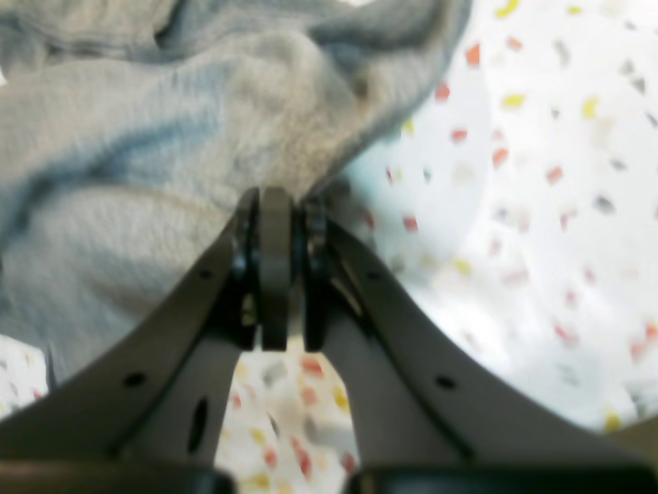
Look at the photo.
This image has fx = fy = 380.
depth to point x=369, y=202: 218 mm
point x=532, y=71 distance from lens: 201 mm
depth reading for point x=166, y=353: 61 mm
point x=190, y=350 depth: 63 mm
